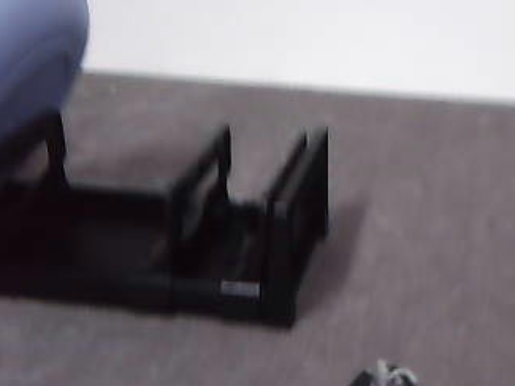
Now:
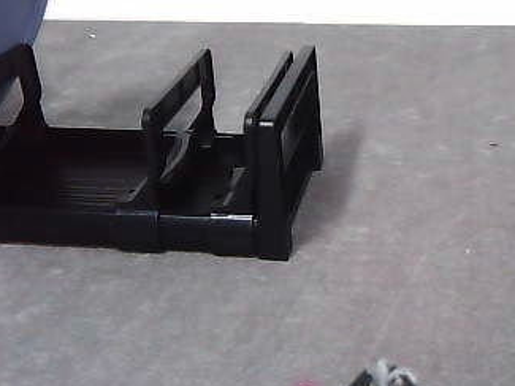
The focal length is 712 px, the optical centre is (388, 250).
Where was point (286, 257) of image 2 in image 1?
[289, 326]
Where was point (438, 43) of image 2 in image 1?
[442, 117]
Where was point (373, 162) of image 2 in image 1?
[375, 234]
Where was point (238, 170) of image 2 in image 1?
[248, 236]
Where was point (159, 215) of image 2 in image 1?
[172, 279]
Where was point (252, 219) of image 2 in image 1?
[260, 285]
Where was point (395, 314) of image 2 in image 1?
out of view
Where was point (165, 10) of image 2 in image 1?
[184, 70]
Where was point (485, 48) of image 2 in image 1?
[487, 124]
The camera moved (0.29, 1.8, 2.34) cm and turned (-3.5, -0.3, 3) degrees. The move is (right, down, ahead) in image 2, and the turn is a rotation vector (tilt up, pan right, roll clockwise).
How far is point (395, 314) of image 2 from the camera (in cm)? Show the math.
Same point in image 1: out of view, so can't triangulate
Estimated depth ~ 33.9 cm
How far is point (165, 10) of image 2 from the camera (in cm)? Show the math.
Same point in image 1: (184, 70)
Lens distortion: small
Without the rotation = (184, 70) rotated by (3.5, 0.3, -3) degrees = (174, 34)
Shift in y = 34 - 10 = 24 px
Pixels from centre = 34 - 250 = -216 px
Depth = (focal length * move down - pixels from centre * move ahead) / shift = (712 * 1.8 - (-216) * 2.34) / 24 = (1281.6 - (-505.44)) / 24 = 1787.04 / 24 = 74.5 cm
